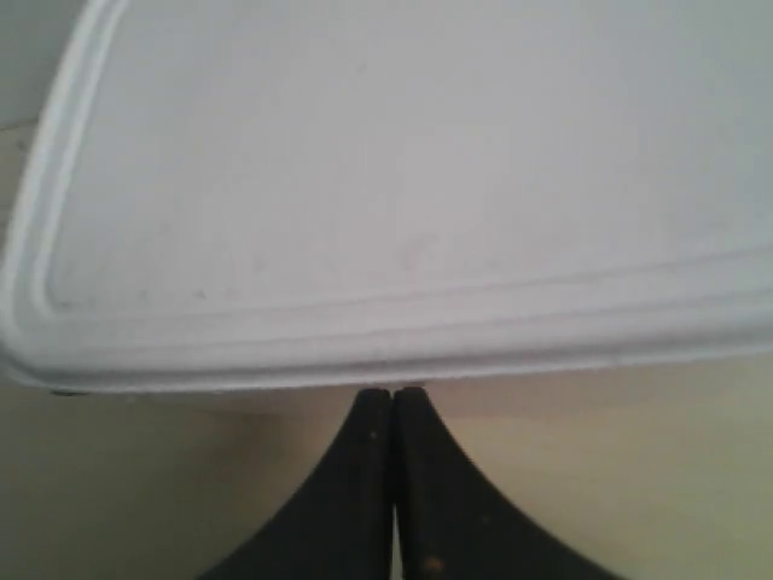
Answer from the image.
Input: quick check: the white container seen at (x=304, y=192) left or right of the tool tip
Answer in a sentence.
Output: To bring the tool in line with the white container seen at (x=304, y=192), nudge it left.
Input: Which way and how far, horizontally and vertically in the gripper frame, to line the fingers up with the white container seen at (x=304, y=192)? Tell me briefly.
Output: You'd move 20 mm to the left and 41 mm up.
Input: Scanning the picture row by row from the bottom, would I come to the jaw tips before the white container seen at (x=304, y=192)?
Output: Yes.
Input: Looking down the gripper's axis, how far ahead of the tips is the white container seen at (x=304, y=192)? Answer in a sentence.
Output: To be level with the white container seen at (x=304, y=192), the gripper must still advance 36 mm.
